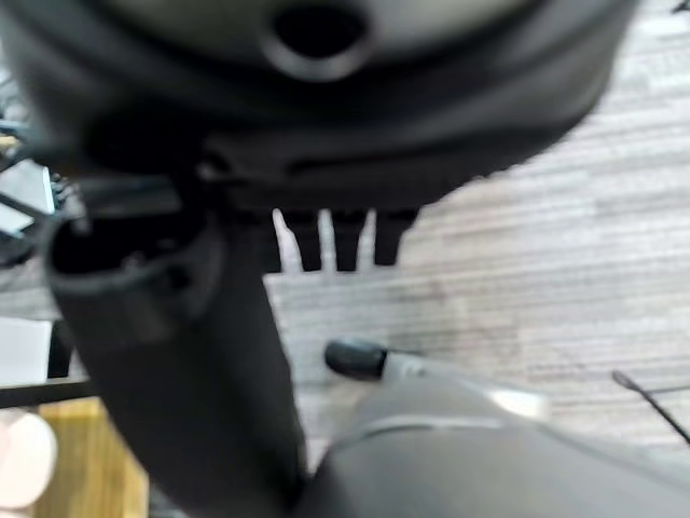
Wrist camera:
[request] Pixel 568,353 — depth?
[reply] About 50.6 cm.
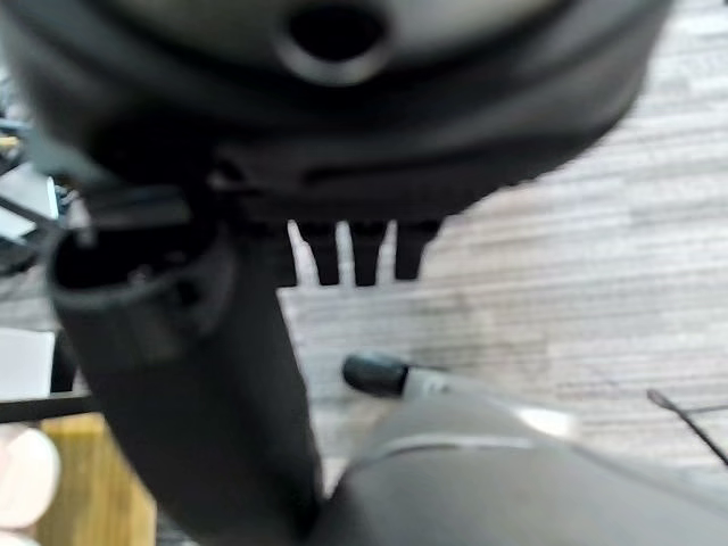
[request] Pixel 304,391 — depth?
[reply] About 11.0 cm.
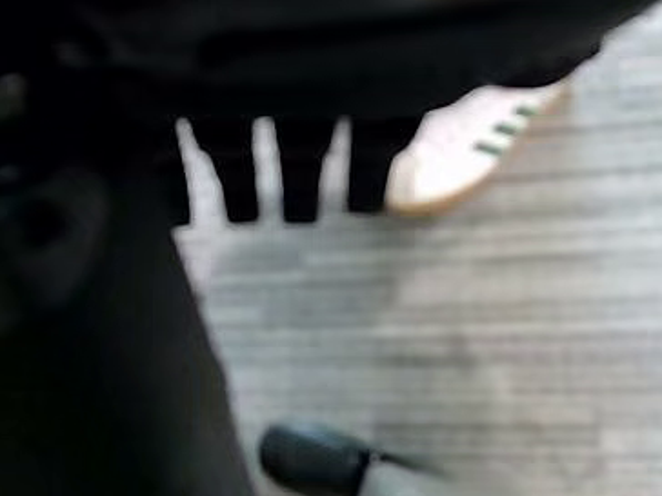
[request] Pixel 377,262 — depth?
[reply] About 59.9 cm.
